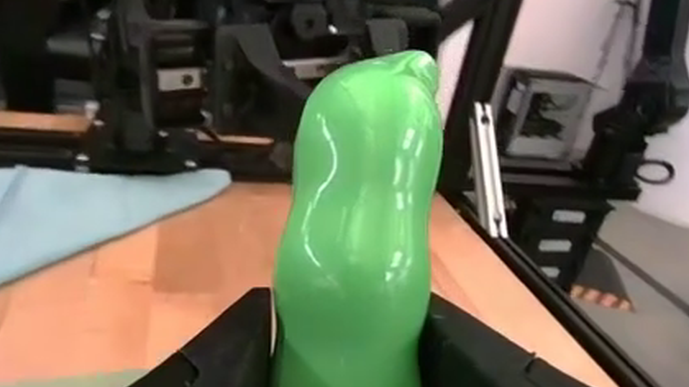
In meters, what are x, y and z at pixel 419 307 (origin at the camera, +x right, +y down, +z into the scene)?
(0.012, 0.018, 0.085)

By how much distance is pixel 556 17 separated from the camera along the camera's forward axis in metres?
3.428

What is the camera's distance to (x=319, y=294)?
81 millimetres

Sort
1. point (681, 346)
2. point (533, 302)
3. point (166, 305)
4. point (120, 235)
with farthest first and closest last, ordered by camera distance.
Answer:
point (681, 346)
point (533, 302)
point (120, 235)
point (166, 305)

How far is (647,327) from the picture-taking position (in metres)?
2.134

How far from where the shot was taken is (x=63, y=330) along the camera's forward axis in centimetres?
32.7

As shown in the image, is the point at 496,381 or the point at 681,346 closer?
the point at 496,381

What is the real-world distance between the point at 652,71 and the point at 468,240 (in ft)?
1.109

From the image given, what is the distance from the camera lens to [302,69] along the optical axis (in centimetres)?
30.6

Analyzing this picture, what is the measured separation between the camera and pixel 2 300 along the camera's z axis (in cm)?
33.8

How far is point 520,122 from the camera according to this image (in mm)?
3517

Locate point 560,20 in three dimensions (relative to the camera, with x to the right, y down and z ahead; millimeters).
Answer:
(1306, -1054, 3441)

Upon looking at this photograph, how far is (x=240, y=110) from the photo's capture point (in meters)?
0.285

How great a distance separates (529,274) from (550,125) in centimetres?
328.0

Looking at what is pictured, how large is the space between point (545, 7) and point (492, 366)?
145.98 inches

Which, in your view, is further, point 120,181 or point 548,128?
point 548,128

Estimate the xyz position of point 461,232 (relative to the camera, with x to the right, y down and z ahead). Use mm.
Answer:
(122, 42, 576)

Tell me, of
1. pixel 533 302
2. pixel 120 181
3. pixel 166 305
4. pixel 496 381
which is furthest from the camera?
pixel 120 181

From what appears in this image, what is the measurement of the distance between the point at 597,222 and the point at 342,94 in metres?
0.726

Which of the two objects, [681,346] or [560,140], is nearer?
[681,346]

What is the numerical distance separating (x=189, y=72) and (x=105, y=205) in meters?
0.243

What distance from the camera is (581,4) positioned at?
11.184 feet

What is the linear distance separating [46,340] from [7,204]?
180mm
